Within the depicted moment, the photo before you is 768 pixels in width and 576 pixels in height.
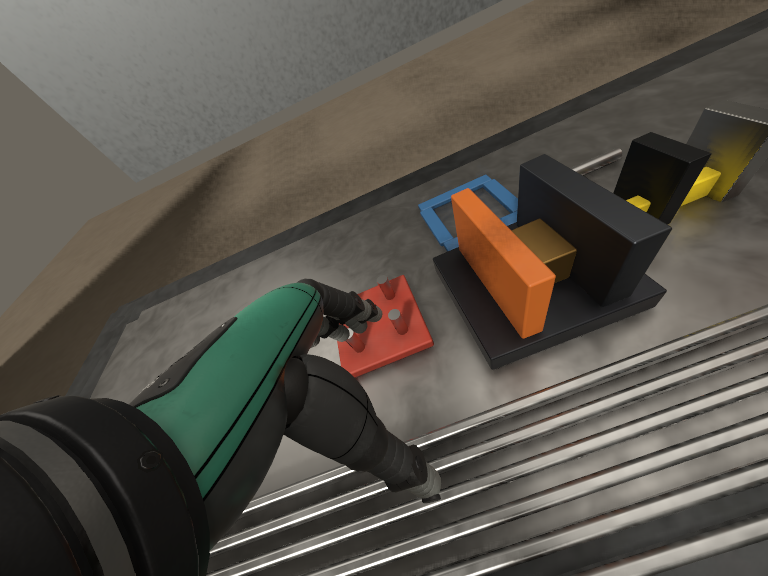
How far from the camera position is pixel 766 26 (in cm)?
67.5

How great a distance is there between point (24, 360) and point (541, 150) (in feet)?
13.88

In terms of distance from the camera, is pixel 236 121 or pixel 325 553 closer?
pixel 325 553

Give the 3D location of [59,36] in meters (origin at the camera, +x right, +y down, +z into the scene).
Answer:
(-4.706, -3.647, 3.934)

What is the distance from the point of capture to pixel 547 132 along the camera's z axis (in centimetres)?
70.1

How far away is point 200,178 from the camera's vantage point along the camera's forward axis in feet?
13.74

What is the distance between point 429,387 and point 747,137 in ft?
1.86

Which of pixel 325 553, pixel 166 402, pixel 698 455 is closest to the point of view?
pixel 166 402

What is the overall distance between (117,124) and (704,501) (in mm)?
7374

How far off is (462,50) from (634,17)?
191.7cm

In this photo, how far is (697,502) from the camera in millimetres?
238

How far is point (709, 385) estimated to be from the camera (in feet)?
1.01

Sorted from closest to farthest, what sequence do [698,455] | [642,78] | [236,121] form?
[698,455] < [642,78] < [236,121]

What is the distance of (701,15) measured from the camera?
2.33 metres

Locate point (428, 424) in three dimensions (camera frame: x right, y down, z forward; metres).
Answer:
(0.062, 0.190, 0.378)

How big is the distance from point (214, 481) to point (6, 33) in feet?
24.26

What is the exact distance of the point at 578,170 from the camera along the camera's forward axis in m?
0.55

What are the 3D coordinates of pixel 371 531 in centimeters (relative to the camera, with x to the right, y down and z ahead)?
(-1.4, 27.8, 31.0)

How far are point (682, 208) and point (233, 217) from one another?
3308 millimetres

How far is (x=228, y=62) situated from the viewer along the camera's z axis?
179.27 inches

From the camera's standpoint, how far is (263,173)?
3.43 meters

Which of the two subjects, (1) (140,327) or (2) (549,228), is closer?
(2) (549,228)

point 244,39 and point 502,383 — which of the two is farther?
point 244,39
